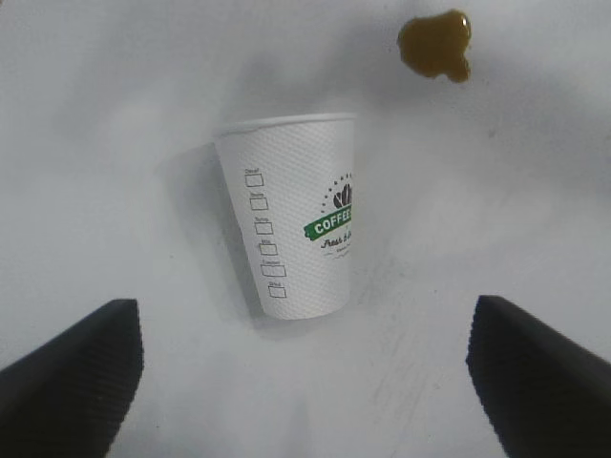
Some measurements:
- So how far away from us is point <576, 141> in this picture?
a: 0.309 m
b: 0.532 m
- a
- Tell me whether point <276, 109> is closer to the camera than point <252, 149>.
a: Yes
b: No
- b
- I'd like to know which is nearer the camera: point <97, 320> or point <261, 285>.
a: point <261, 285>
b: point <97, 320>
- b
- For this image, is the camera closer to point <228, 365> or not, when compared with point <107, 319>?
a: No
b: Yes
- a
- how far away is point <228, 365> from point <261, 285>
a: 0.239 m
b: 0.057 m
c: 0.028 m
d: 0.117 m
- d
